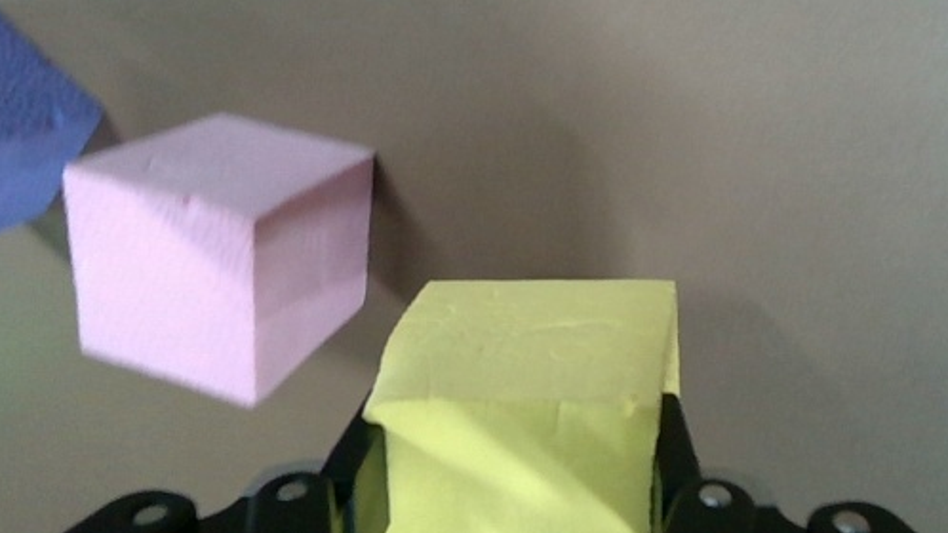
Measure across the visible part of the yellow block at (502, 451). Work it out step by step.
Physical size ≈ 4.9 cm
Edge pixels: (387, 451), (653, 451)
Apparent size = 653 - 387 = 266 px
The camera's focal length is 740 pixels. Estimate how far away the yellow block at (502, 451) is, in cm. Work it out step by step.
Depth = focal length * physical size / apparent size = 740 * 4.9 / 266 = 13.6 cm
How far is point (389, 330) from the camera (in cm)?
26.7
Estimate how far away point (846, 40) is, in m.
0.198
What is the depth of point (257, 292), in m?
0.197
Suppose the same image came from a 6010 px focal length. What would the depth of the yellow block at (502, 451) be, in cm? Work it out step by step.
Depth = focal length * physical size / apparent size = 6010 * 4.9 / 266 = 110.7 cm
